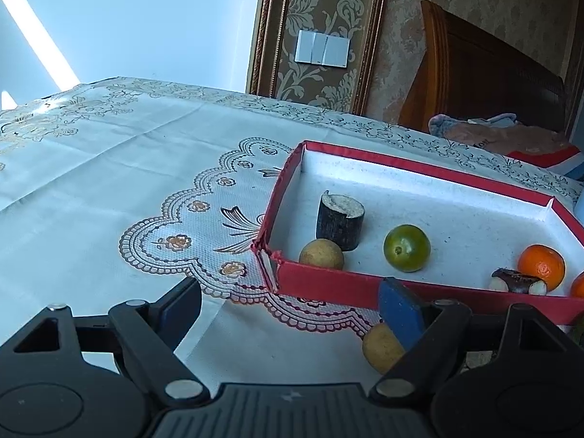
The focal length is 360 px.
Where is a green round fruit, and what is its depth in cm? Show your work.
Location: (408, 246)
Edges: (394, 267), (419, 228)
Apparent size = sqrt((419 - 394)^2 + (267 - 228)^2) = 46 px
Physical size: about 3.3 cm
Distance = focal length * physical size / apparent size = 360 * 3.3 / 46 = 25.8 cm
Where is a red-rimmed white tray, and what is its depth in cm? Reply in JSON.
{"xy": [480, 222], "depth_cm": 33.5}
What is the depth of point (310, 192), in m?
0.338
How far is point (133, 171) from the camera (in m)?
0.321
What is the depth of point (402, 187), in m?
0.366
